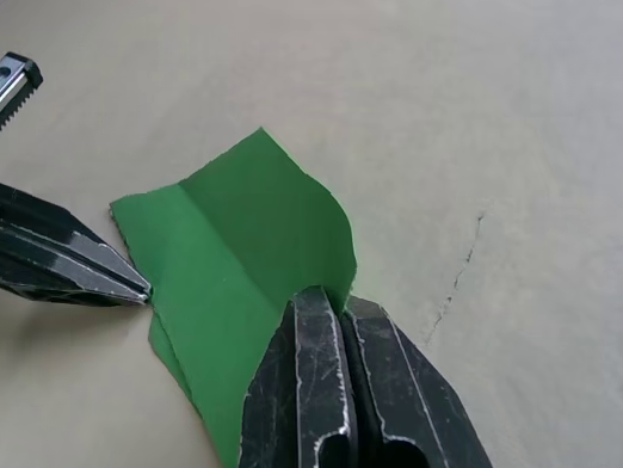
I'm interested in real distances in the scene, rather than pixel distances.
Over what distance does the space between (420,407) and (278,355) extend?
2.2 centimetres

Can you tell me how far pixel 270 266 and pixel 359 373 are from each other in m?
0.071

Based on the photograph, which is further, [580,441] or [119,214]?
[119,214]

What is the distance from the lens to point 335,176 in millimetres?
144

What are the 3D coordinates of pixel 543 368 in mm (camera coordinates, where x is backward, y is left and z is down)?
(-94, -47, 27)

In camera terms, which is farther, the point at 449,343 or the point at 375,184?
the point at 375,184

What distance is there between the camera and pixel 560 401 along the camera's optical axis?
9.0 cm

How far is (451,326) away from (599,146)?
0.181ft

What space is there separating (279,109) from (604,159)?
0.345ft

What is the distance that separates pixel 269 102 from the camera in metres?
0.177

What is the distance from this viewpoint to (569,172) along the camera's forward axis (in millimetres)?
111

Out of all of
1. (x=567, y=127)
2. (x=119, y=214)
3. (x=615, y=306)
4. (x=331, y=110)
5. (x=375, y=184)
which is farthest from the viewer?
(x=119, y=214)

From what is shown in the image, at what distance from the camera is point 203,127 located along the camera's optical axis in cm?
19.0

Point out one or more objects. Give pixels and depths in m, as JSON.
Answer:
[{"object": "paper", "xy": [239, 252], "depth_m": 0.146}]

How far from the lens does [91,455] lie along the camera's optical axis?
13.9cm

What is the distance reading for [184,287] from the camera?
155 mm

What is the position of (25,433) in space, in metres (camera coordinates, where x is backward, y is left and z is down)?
(-0.159, 0.101, 0.071)

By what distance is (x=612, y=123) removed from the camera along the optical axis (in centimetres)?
11.2
